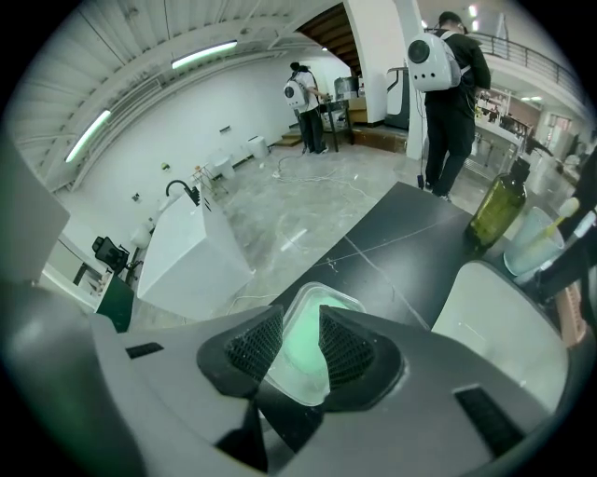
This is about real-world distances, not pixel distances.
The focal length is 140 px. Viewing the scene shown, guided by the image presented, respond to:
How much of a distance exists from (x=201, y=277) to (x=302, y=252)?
0.791 meters

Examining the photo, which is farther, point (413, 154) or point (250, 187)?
point (250, 187)

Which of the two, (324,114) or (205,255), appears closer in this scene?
(205,255)

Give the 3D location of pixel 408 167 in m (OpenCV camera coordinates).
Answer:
(1.475, -0.995, 1.508)

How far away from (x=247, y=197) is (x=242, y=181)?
2.807ft

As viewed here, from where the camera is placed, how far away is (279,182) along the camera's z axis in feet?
6.913

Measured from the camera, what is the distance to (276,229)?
1.444 meters

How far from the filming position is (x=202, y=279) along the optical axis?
855mm

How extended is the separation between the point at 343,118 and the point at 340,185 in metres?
2.007

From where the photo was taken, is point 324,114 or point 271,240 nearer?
point 271,240

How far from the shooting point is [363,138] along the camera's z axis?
209.0cm

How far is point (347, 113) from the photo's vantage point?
1910 mm

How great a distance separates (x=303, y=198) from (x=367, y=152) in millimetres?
1507

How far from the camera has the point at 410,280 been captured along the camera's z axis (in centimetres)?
17.4

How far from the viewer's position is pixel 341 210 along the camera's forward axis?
134.9 centimetres

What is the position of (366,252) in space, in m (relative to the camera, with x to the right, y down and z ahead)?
(0.112, 0.021, 0.223)

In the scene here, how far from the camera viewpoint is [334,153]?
227.4cm

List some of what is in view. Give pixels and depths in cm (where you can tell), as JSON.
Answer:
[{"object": "white basin", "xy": [504, 320]}, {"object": "olive bottle", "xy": [499, 209]}, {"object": "clear soap dish", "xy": [321, 285]}, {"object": "dark counter", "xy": [401, 232], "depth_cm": 22.4}, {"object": "toothbrush", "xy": [568, 208]}]
